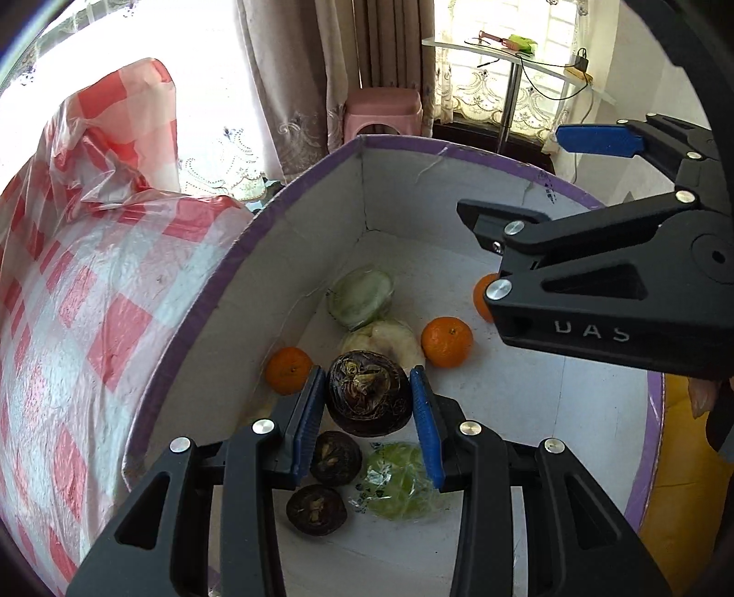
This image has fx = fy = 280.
Estimate the distance between the camera and the surface at [146, 274]. -> The depth is 15 cm.
For the orange at [288, 370] and the dark mangosteen at [369, 393], whose distance to the camera is larger? -> Looks like the orange.
Camera-to-wrapped green fruit at [399, 482] range? -> That's 15 cm.
Need to know the nearer one: the purple-rimmed box at [256, 221] or the surface at [190, 105]. -> the purple-rimmed box at [256, 221]
Now find how far the purple-rimmed box at [256, 221] is from the orange at [288, 370]. -> Somewhere around 11 cm.
